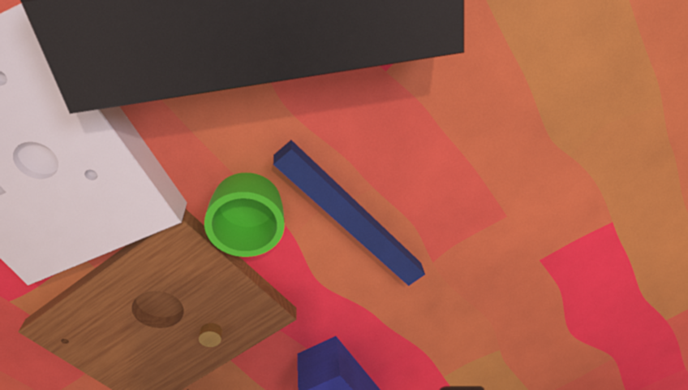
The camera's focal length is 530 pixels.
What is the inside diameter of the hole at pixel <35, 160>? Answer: 2 cm.
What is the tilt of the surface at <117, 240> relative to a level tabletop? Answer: 0 deg.
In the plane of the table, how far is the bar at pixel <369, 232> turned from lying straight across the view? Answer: 49 deg.
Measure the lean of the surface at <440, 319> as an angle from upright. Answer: 90 deg.
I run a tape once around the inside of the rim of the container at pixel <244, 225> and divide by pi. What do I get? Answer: 3 cm.
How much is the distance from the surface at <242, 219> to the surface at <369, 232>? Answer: 7 cm.
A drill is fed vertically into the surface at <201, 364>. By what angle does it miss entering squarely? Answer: 0 deg.
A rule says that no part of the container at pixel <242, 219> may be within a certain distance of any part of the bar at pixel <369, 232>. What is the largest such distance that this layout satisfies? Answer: 1 cm.
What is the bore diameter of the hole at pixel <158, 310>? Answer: 3 cm.
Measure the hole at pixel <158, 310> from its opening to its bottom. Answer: 1 cm.
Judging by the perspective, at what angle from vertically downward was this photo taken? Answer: 32 deg.
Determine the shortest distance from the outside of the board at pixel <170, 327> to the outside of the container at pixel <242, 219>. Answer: 1 cm.
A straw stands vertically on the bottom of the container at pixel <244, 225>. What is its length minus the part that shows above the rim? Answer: 2 cm.
